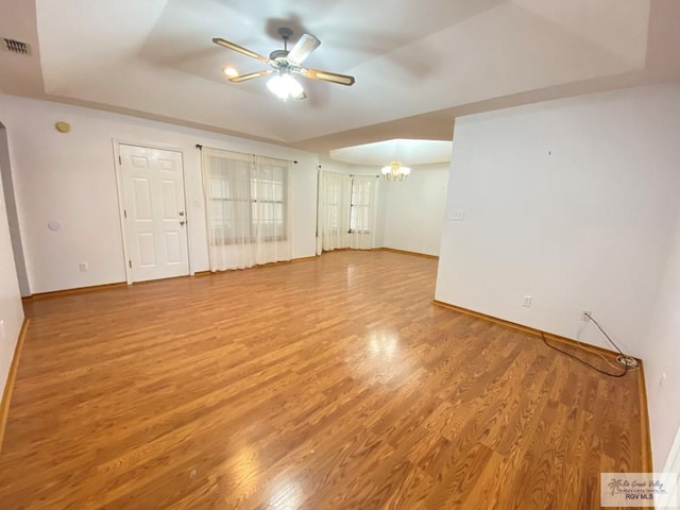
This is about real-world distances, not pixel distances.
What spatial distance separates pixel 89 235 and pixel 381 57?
14.1ft

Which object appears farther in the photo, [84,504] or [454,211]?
[454,211]

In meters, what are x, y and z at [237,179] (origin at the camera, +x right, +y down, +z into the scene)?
(-1.86, -1.37, 5.03)

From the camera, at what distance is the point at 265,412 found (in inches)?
69.5

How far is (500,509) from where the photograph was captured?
125cm

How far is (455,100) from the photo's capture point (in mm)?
2828

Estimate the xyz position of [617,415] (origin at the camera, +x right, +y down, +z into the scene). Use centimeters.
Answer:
(185, 107, 185)

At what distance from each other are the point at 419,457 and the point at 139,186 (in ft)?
15.5

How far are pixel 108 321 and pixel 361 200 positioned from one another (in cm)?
634

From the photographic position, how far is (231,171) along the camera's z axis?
16.2ft

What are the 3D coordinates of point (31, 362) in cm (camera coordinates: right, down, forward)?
(-241, 84, 217)

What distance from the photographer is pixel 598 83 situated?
2.28 metres

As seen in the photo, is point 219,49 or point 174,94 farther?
point 174,94

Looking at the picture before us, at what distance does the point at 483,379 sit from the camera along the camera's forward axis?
218 cm

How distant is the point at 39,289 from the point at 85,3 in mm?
3320

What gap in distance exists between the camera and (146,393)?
1888mm

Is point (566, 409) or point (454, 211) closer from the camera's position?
point (566, 409)

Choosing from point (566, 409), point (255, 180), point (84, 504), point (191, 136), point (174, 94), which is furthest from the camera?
point (255, 180)

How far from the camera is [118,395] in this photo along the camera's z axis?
186 cm

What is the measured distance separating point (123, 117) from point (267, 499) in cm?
478

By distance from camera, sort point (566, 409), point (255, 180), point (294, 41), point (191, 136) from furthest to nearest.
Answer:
point (255, 180) > point (191, 136) > point (294, 41) > point (566, 409)

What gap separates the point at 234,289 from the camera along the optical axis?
13.6 ft

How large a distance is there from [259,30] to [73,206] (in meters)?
3.31
